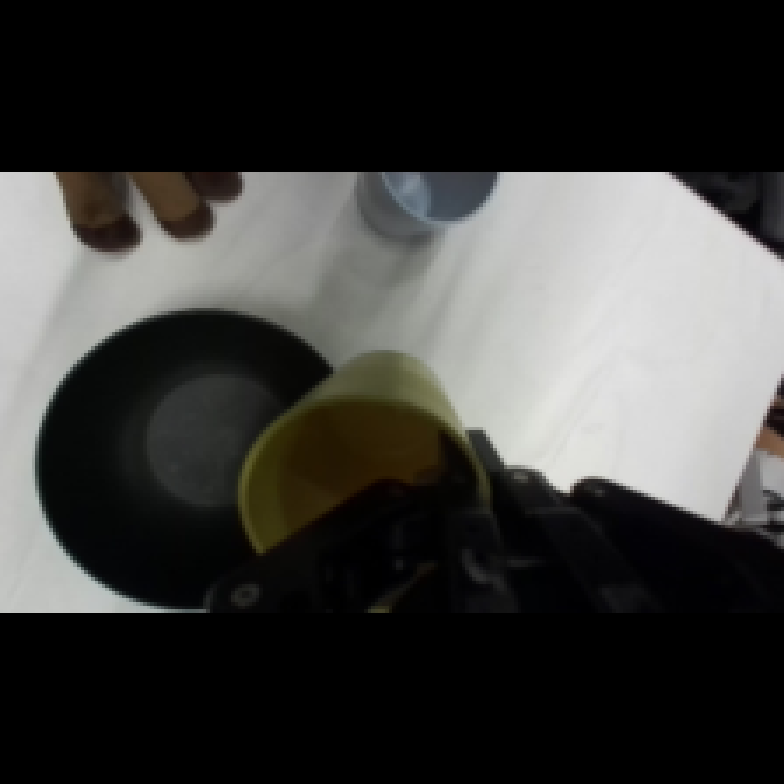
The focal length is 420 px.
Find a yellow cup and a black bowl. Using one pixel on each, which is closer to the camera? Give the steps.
Yellow cup: at (358, 453), depth ≈ 20.0 cm
Black bowl: at (85, 460), depth ≈ 24.7 cm
Compare the depths: 20.0 < 24.7
Answer: yellow cup
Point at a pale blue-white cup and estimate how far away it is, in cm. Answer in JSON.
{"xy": [425, 197], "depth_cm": 32.1}
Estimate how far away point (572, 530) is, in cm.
9.0
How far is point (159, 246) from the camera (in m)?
0.277
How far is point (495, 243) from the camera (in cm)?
34.9
